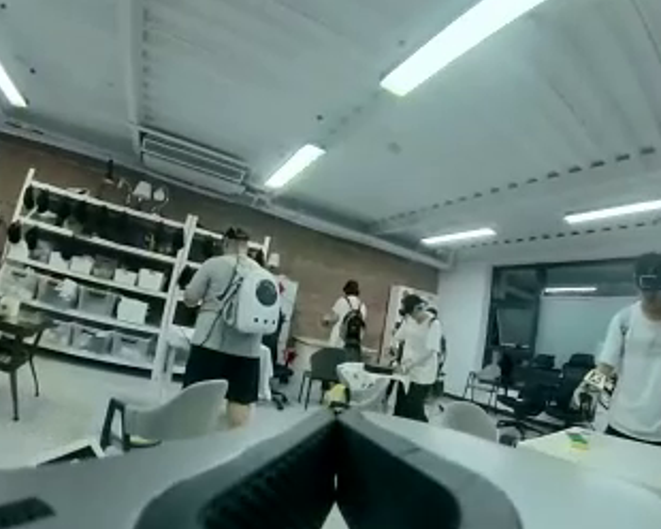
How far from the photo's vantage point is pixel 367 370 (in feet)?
9.56

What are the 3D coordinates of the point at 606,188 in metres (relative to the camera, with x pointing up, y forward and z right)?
(0.731, 2.502, 2.696)

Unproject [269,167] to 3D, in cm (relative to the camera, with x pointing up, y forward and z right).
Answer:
(127.8, 410.3, -80.5)

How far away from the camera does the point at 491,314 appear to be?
5.10 metres

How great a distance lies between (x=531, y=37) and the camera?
4.846ft

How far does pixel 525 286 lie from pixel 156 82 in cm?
558.3

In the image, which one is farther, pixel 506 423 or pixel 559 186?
pixel 506 423

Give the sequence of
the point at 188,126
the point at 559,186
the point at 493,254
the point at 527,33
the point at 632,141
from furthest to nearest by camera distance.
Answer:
the point at 493,254 > the point at 188,126 > the point at 559,186 > the point at 632,141 > the point at 527,33

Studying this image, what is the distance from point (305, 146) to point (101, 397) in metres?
2.94

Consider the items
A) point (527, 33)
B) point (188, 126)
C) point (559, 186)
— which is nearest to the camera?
point (527, 33)

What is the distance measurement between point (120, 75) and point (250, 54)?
142.0cm

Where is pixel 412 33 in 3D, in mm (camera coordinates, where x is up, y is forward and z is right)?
(1446, 1708, 506)

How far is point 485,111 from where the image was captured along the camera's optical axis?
2.25m

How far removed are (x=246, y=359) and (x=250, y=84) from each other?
2.22m

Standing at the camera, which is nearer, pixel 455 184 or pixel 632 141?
pixel 632 141

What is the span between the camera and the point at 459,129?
2.55 m

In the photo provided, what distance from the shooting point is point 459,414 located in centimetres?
167.6

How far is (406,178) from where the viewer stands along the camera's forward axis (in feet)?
11.96

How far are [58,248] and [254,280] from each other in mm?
2904

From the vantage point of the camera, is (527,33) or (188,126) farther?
(188,126)

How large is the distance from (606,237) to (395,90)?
403.4 cm

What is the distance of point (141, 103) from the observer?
2.88 meters

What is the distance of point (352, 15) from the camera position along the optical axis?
1.68 meters
